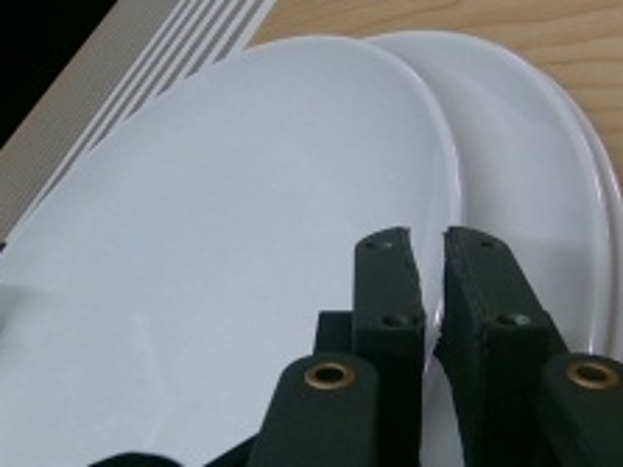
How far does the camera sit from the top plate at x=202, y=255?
20.6 centimeters

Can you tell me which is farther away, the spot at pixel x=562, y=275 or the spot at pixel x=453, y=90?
the spot at pixel x=453, y=90

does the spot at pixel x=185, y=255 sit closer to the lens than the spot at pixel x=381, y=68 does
no

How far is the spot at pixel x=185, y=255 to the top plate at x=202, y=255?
0.8 centimeters

